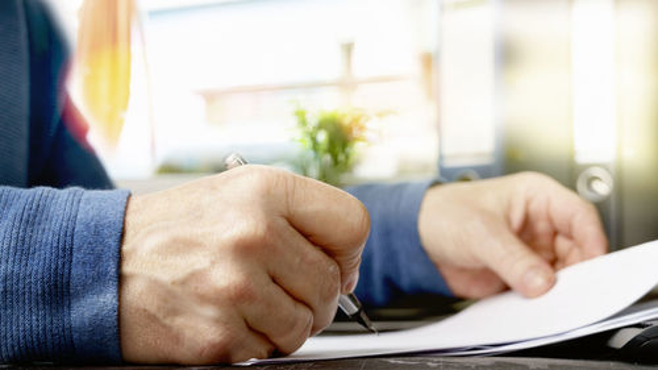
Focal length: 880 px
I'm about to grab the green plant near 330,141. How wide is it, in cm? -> I'd estimate 12.6 cm.
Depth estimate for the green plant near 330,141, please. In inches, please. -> The camera is 58.5 in from the green plant near 330,141.
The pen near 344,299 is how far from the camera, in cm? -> 47.3 cm from the camera.
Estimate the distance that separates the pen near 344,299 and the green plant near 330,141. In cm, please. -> About 102.1 cm, straight-line.
